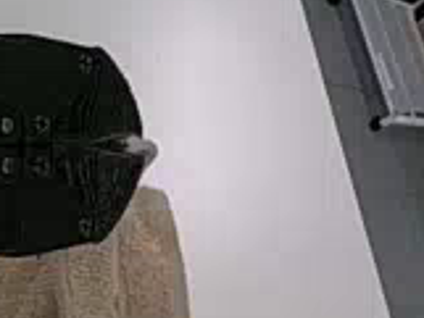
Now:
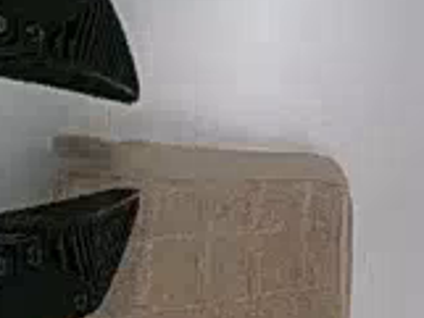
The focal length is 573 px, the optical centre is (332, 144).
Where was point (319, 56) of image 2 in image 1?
[28, 3]
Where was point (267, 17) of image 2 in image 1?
out of view
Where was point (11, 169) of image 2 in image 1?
out of view
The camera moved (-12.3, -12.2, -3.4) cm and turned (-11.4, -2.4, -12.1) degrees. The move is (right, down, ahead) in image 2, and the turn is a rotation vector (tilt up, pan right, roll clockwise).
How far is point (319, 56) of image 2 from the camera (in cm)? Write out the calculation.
In image 1: (28, 3)
Lens distortion: small
With the camera's turn undone = (28, 3) rotated by (11.4, 2.4, 12.1) degrees = (85, -185)
Parallax in y = -185 − 56 = -241 px
Pixels from centre = -185 − 144 = -329 px
Depth = (focal length × move down − pixels from centre × move ahead) ÷ parallax = (573 × (-12.2) − (-329) × (-3.4)) ÷ (-241) = (-6990.6 − 1118.6) ÷ (-241) = -8109.2 ÷ (-241) = 33.6 cm
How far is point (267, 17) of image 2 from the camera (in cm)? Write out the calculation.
In image 1: out of view, so can't triangulate
Depth ≈ 30.8 cm
